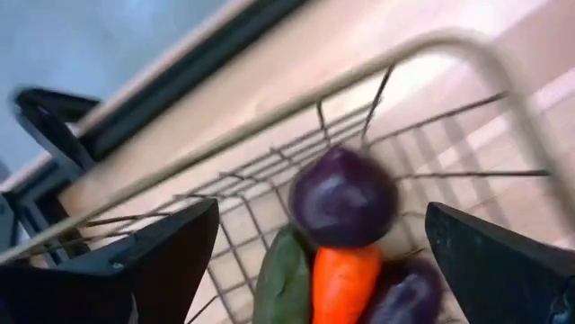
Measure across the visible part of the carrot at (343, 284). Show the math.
Actual size ≈ 3.9 cm
Edges: (312, 284), (375, 284)
Size in the image = 375 − 312 = 63 px
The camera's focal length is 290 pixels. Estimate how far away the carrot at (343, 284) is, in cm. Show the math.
Distance from the camera = focal length × actual size / size in the image = 290 × 3.9 / 63 = 18.0 cm
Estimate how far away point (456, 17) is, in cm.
20.2
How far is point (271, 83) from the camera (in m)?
0.219
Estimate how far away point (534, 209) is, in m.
0.202
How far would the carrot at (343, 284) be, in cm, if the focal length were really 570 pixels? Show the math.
Distance from the camera = focal length × actual size / size in the image = 570 × 3.9 / 63 = 35.3 cm
